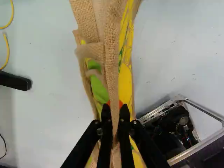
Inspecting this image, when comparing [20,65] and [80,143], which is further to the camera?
[20,65]

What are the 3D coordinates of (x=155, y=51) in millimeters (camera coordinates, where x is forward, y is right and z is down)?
(476, 228, -205)

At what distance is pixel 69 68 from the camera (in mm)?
467

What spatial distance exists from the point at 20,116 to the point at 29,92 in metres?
0.203

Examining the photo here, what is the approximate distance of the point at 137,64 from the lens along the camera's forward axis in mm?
490

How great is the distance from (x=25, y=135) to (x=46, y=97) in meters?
0.365

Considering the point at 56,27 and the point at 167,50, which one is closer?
the point at 56,27

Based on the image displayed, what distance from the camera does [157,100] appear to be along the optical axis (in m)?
0.571

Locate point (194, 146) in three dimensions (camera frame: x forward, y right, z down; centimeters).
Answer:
(27.9, 27.4, 20.6)

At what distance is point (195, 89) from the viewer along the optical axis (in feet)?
1.866

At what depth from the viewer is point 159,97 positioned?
56.5cm

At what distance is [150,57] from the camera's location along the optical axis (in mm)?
484

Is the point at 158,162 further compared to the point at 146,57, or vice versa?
the point at 146,57

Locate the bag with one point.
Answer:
(111, 66)

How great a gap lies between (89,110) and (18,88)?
0.403 m

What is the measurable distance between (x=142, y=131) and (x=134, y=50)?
0.449 metres

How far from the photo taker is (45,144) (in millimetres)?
611

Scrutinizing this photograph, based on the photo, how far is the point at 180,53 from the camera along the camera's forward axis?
0.489m
